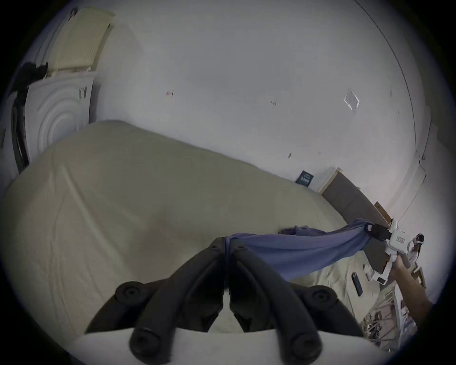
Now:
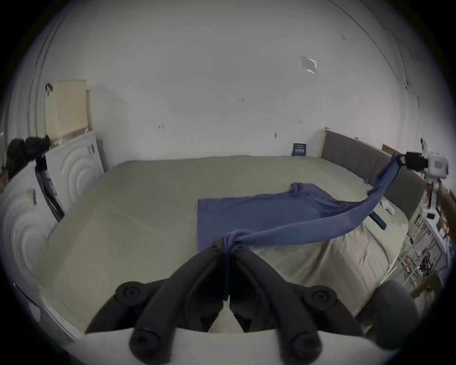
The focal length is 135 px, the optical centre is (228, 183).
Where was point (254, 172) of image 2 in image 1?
[256, 192]
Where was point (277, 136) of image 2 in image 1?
[290, 156]
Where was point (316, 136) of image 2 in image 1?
[326, 173]
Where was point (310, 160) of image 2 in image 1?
[312, 195]
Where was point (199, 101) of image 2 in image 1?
[225, 83]
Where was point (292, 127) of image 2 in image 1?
[308, 154]
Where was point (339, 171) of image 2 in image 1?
[336, 219]
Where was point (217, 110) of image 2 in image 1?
[241, 102]
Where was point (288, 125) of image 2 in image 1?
[306, 150]
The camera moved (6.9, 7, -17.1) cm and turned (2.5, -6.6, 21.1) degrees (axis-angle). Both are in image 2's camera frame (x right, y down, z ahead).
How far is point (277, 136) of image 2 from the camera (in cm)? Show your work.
Match in image 1: (290, 156)
Lens distortion: too large to triangulate
Estimated depth ≈ 114.6 cm
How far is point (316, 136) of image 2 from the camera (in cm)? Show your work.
Match in image 1: (326, 173)
Lens distortion: too large to triangulate
Estimated depth ≈ 121.2 cm
